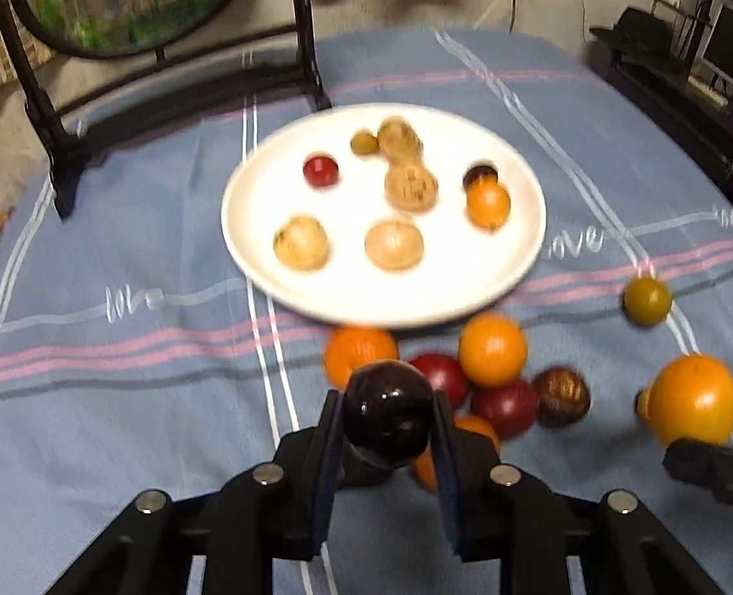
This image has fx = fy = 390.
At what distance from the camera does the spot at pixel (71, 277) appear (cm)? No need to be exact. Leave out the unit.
30
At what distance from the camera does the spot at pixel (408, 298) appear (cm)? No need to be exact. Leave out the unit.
27
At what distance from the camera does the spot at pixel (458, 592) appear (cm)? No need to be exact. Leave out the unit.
16
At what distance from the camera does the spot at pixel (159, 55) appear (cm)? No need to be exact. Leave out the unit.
34
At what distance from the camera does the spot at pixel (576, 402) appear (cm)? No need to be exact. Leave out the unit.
21
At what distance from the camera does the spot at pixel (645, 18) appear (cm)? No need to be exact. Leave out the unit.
72
